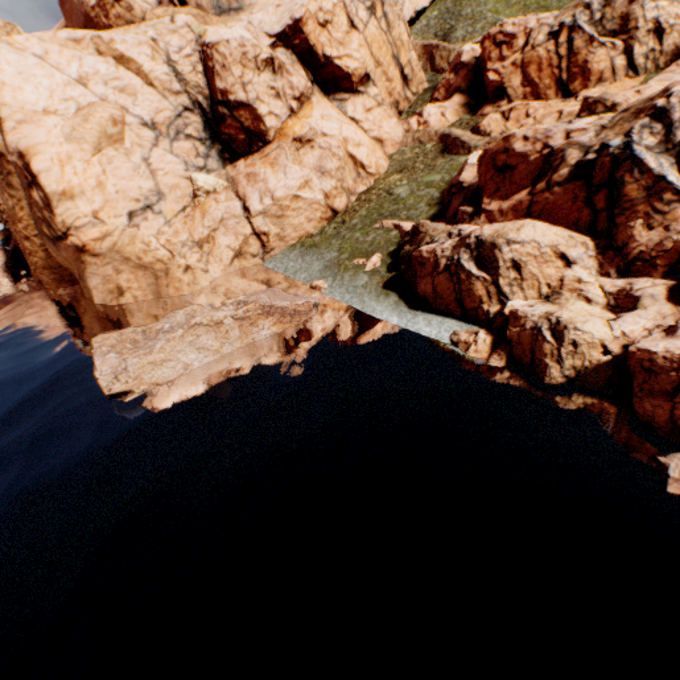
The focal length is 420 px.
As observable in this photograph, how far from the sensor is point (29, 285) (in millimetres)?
40833

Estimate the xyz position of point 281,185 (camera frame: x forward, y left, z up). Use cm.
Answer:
(3568, 497, 1319)

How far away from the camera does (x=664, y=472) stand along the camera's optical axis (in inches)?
517

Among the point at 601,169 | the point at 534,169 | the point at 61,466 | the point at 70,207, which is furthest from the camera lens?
the point at 70,207

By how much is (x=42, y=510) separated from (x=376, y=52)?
161 feet

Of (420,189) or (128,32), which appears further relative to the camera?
(128,32)

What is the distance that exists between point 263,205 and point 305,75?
15.4 metres

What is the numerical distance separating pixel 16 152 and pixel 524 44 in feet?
148

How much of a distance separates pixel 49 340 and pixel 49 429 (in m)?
11.8

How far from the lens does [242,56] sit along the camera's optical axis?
3877 centimetres

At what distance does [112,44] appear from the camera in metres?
36.7

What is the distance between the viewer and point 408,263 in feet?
84.6

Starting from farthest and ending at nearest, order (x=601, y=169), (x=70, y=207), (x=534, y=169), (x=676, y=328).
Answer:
(x=70, y=207)
(x=534, y=169)
(x=601, y=169)
(x=676, y=328)

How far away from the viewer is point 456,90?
45412 millimetres

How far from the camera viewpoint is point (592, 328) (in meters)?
16.9

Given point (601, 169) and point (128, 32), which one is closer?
point (601, 169)

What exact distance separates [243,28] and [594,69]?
108ft

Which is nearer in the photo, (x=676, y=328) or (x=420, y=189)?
(x=676, y=328)

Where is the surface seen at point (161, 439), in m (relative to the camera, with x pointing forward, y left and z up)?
(18.13, 7.71, -4.25)

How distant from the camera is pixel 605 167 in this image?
63.1ft

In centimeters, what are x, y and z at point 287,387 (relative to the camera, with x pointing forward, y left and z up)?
(2000, 252, -222)

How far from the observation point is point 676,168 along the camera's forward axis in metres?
18.4

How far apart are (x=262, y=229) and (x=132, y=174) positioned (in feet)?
42.4
